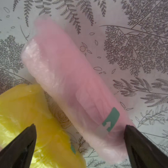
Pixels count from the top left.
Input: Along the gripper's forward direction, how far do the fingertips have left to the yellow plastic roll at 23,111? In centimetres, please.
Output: 2.2 cm
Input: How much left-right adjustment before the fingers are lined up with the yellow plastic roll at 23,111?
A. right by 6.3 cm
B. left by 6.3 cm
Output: B
